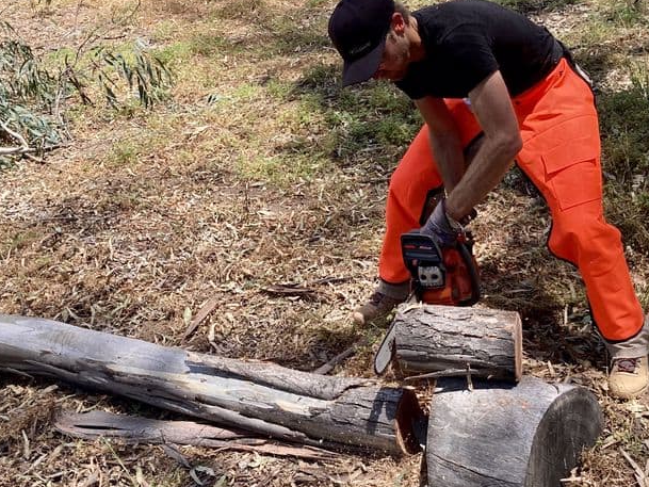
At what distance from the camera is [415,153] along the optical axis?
3.29 metres

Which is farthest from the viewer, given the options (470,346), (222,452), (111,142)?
(111,142)

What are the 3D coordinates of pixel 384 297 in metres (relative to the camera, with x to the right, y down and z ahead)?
(0.29, 0.26, 3.50)

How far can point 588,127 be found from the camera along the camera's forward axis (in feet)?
9.38

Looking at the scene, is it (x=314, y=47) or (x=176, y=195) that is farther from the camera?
(x=314, y=47)

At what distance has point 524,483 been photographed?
7.44ft

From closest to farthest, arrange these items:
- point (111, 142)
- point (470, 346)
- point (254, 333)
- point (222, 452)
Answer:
point (470, 346)
point (222, 452)
point (254, 333)
point (111, 142)

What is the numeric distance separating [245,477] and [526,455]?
3.72ft

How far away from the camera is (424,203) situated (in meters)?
3.28

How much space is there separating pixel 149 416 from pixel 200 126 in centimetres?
300

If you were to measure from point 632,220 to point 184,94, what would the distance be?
3987mm

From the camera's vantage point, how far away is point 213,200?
476 centimetres

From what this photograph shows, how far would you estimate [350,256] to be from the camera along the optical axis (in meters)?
4.08

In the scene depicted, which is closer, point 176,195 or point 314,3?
point 176,195

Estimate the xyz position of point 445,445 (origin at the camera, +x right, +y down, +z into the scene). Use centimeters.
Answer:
(41, 68, 242)

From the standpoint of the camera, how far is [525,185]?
4.34 meters

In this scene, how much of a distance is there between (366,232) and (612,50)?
2.72 metres

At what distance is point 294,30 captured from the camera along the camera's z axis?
7506 mm

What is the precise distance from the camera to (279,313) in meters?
3.76

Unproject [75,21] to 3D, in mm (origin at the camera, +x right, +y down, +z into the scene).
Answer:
(-2859, -2541, 8645)

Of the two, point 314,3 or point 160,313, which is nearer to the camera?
point 160,313

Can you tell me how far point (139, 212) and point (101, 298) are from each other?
0.89 m

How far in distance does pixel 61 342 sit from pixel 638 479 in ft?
8.03
